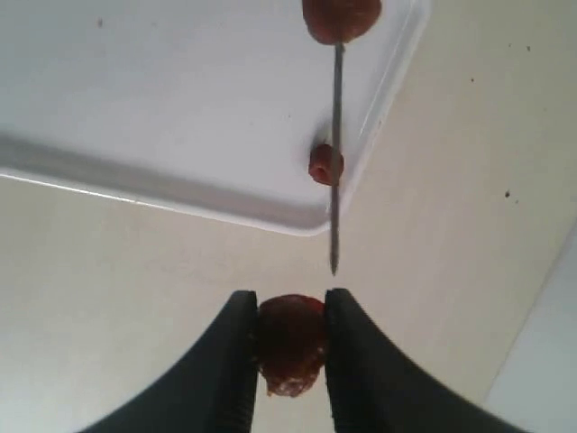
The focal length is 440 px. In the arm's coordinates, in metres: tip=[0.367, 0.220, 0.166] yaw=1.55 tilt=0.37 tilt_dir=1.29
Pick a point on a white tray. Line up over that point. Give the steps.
White tray: at (185, 105)
Spot straight below the gripper: (292, 323)
Error right in the picture ≈ 0.002 m
Error up in the picture ≈ 0.016 m
Picture right, in the arm's axes = (cos(yaw), sin(yaw)) = (cos(1.55), sin(1.55)) = (0.021, 1.000)
Picture up, in the arm's axes = (-sin(yaw), cos(yaw)) = (-1.000, 0.021)
Move = error right * picture right + error up * picture up = 0.002 * (0.021, 1.000) + 0.016 * (-1.000, 0.021) = (-0.016, 0.002) m
New position = tip + move = (0.367, 0.220) + (-0.016, 0.002) = (0.351, 0.222) m
Distance to move = sqrt((-0.016)^2 + 0.002^2) = 0.016 m
Lined up before moving (within 0.02 m)? 0.016 < 0.02, so yes
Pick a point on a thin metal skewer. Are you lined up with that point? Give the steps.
Thin metal skewer: at (335, 227)
Spot straight below the gripper: (292, 323)
Error right in the picture ≈ 0.109 m
Error up in the picture ≈ -0.085 m, after correcting for the viewing angle (in raw pixels, the point is above the landing spot)
Picture right, in the arm's axes = (cos(yaw), sin(yaw)) = (cos(1.55), sin(1.55)) = (0.021, 1.000)
Picture up, in the arm's axes = (-sin(yaw), cos(yaw)) = (-1.000, 0.021)
Move = error right * picture right + error up * picture up = 0.109 * (0.021, 1.000) + (-0.085) * (-1.000, 0.021) = (0.087, 0.107) m
New position = tip + move = (0.367, 0.220) + (0.087, 0.107) = (0.454, 0.327) m
Distance to move = sqrt(0.087^2 + 0.107^2) = 0.138 m
Lined up (within 0.02 m)? 0.138 >= 0.02, so no
